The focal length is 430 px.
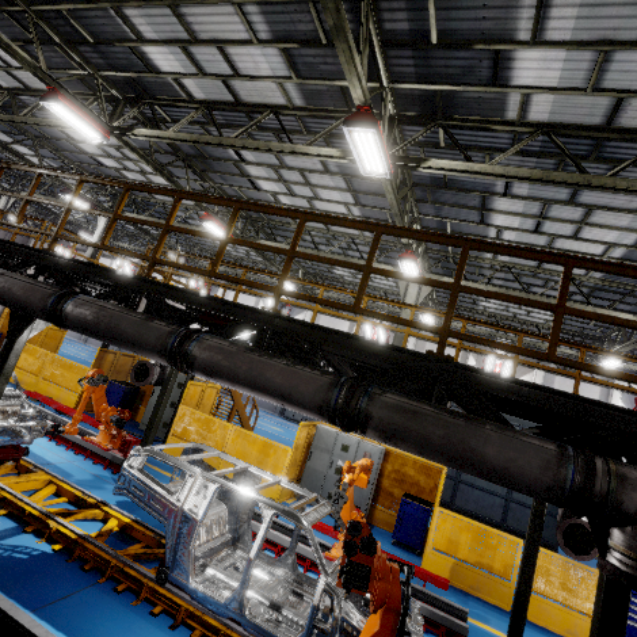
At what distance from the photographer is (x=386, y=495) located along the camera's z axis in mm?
13454

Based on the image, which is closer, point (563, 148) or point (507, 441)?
point (507, 441)

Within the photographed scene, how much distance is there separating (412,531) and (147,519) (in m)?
6.91

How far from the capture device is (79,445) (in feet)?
36.7

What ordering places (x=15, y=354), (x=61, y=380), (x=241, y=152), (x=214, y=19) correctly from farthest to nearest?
(x=61, y=380)
(x=241, y=152)
(x=214, y=19)
(x=15, y=354)

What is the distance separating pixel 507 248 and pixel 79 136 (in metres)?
16.3

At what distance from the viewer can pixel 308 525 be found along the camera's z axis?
19.6ft

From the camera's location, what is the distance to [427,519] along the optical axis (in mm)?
12027

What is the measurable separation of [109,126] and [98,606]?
1058 cm

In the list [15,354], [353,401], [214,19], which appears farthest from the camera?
[214,19]

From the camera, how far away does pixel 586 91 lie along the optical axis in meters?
6.60

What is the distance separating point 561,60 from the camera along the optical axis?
624cm

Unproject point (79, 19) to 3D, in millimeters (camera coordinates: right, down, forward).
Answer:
(-5073, -6360, 8672)

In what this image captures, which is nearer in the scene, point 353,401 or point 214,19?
point 353,401

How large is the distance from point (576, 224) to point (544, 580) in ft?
27.3

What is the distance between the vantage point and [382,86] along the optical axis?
7698 mm

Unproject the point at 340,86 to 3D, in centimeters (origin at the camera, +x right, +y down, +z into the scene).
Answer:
(45, -461, 820)

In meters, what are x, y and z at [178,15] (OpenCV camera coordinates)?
(-2.61, -5.66, 7.61)

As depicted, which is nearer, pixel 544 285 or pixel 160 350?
pixel 160 350

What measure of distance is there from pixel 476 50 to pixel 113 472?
1152cm

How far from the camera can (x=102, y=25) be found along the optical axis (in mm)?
8624

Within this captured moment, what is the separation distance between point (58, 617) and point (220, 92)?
992 cm

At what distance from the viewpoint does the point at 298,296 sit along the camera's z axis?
515cm
